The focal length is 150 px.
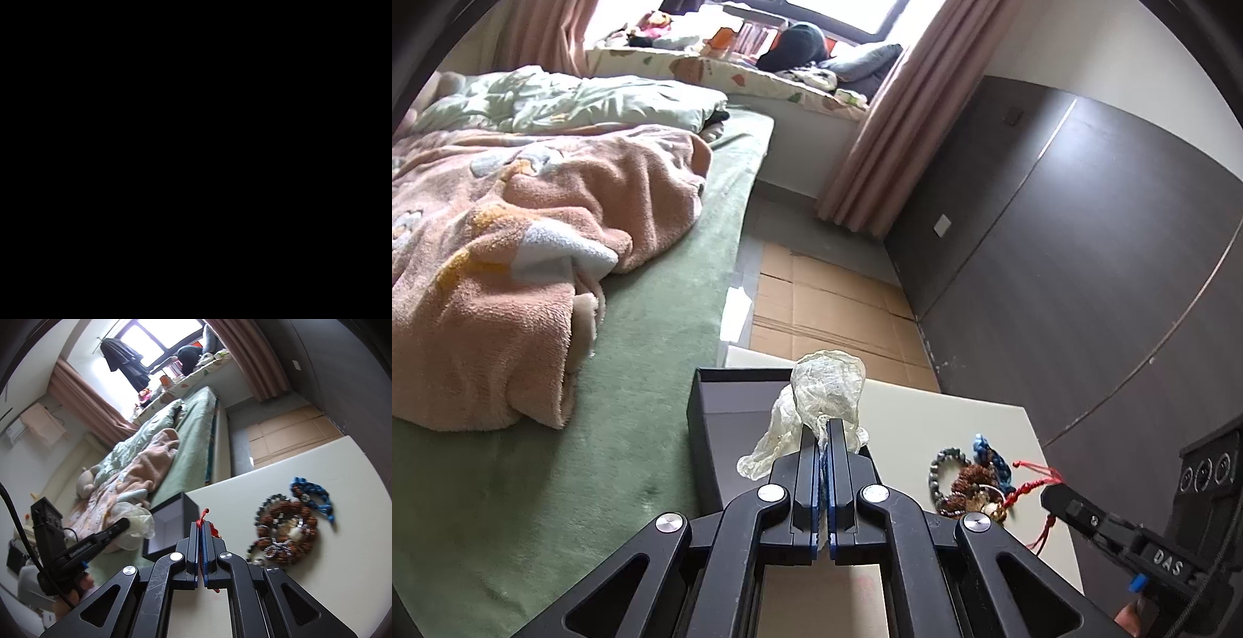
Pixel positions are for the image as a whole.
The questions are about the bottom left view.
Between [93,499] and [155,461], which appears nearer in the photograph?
[155,461]

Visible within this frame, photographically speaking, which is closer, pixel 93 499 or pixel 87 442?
pixel 93 499

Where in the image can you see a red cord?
(203, 515)

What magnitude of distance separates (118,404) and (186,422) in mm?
1634

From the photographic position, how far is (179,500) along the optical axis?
309mm

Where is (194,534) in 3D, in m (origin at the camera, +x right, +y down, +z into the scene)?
(-0.003, 0.033, 0.105)

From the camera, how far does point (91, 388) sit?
1.31 metres

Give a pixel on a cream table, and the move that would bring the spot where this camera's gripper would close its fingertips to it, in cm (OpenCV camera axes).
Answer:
(318, 471), offset (20.1, -6.4, 6.4)

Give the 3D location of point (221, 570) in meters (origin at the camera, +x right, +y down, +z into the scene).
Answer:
(0.013, 0.045, 0.073)

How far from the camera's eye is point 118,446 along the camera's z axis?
1265 mm

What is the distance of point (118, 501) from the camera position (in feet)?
1.35

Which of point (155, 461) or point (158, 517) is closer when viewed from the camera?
point (158, 517)

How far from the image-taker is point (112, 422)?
1.66 metres

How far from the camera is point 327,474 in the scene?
7.01 inches

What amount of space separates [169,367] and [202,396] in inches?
54.84

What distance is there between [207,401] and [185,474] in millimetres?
758

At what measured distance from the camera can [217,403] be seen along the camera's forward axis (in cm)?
122.6

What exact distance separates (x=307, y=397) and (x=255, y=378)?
1.689ft

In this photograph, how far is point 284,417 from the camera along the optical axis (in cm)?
99.2
